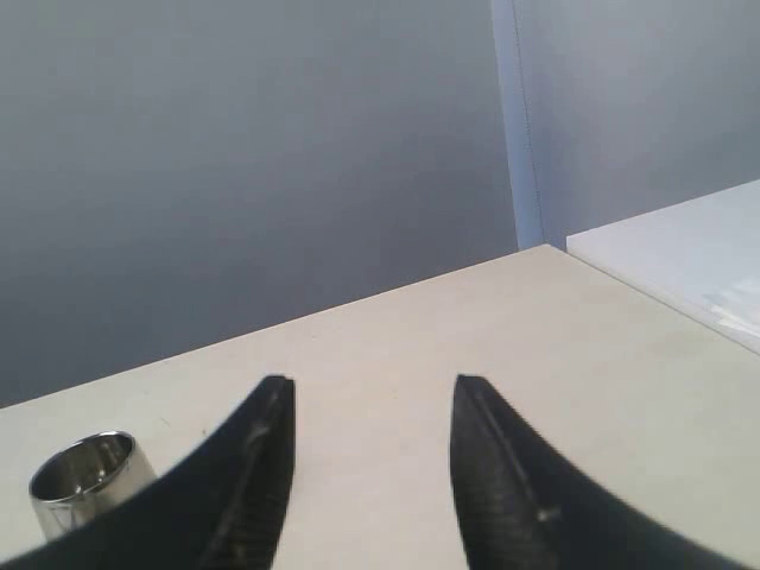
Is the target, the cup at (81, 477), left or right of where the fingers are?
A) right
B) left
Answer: B) left
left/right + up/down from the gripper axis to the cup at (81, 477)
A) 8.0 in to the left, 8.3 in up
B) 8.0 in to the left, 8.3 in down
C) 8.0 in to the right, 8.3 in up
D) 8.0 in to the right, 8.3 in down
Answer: B) 8.0 in to the left, 8.3 in down
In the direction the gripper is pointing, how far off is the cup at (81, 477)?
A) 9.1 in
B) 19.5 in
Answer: A) 9.1 in
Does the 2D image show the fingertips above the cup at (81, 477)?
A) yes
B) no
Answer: A) yes
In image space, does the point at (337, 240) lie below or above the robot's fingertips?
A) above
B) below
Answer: A) above
